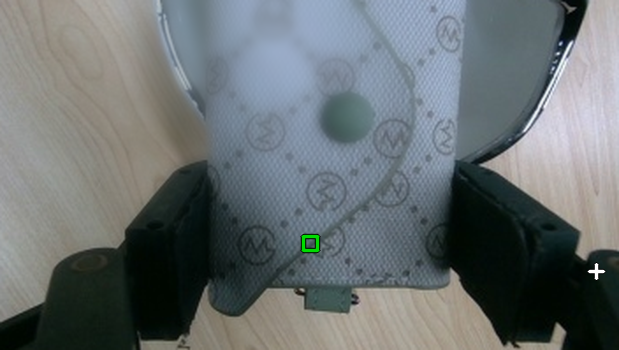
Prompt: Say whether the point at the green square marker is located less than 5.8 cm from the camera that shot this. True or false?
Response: False

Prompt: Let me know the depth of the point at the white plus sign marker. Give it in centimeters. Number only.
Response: 6.3

